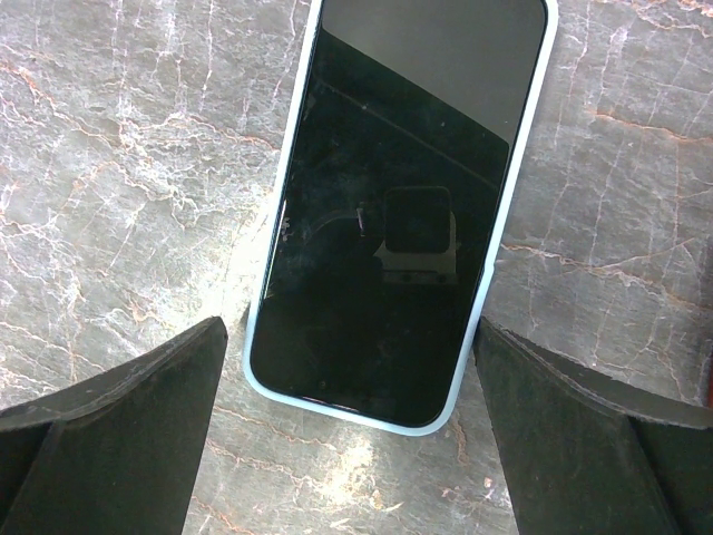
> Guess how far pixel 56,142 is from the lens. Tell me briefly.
From the viewpoint of this photo, pixel 56,142 is 6.5 inches away.
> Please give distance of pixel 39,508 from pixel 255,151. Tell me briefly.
The estimated distance from pixel 255,151 to pixel 39,508 is 4.8 inches.
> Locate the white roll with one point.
This photo doesn't show any white roll.
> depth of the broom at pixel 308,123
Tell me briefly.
The camera can't see the broom from here.
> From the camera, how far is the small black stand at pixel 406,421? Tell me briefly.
I don't see the small black stand anywhere in the frame.
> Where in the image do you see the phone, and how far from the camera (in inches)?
401,213, 5.6 inches
